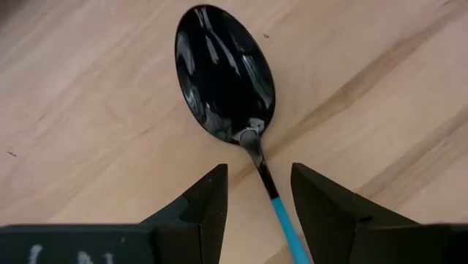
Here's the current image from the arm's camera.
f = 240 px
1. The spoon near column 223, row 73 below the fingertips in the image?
No.
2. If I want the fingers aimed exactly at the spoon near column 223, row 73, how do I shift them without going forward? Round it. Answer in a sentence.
Move 0.02m to the left and 0.05m up to align with the spoon near column 223, row 73.
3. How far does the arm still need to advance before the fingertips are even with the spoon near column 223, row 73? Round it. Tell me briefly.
Something like 0.01m.
